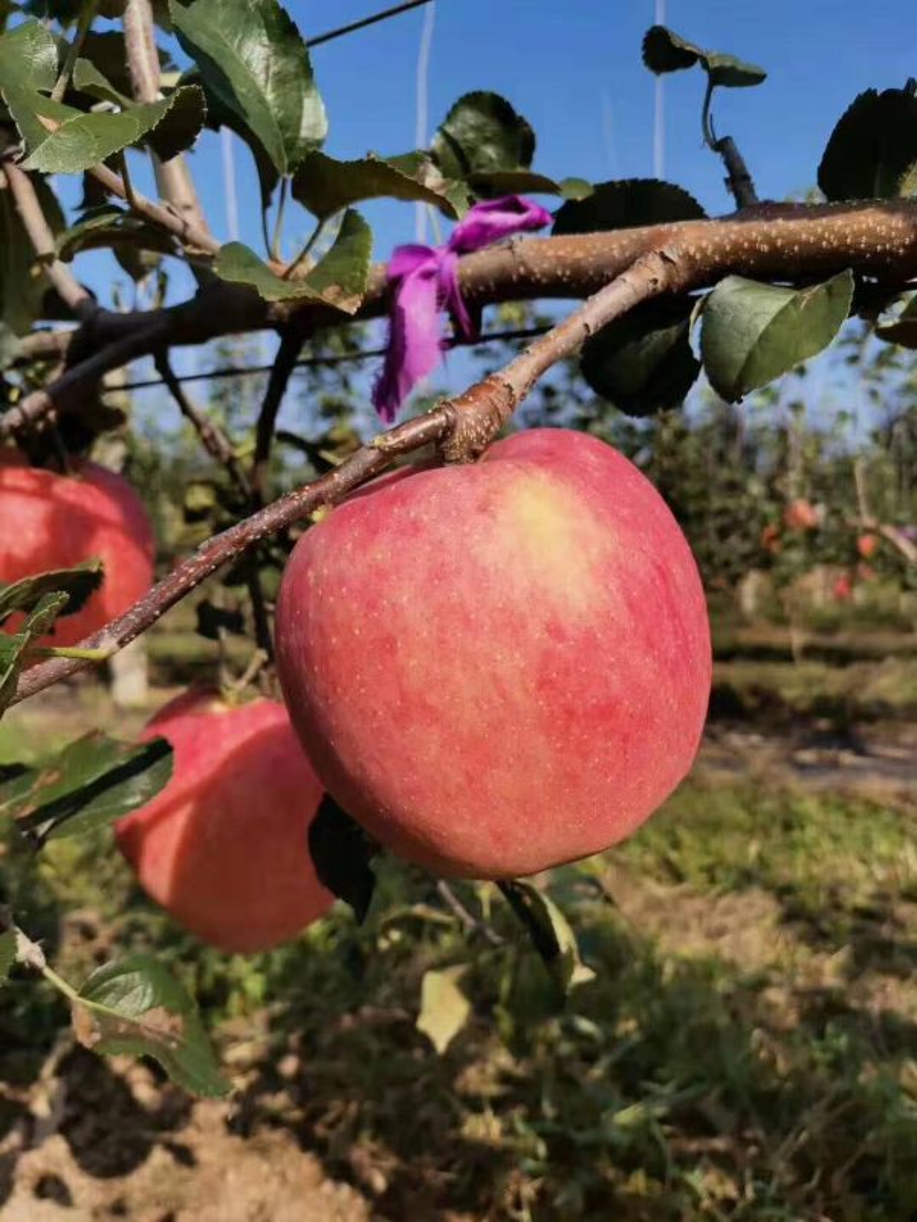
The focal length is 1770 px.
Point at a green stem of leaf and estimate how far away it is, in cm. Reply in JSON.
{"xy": [280, 220], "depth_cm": 41.9}
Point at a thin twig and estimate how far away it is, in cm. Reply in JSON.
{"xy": [370, 460], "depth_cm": 31.2}
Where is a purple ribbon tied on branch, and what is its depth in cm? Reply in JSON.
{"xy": [437, 294], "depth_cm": 40.8}
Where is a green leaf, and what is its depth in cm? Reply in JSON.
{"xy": [358, 185], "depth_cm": 39.2}
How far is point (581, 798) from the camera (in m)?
0.341
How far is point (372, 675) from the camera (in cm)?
33.6
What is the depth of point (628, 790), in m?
0.346
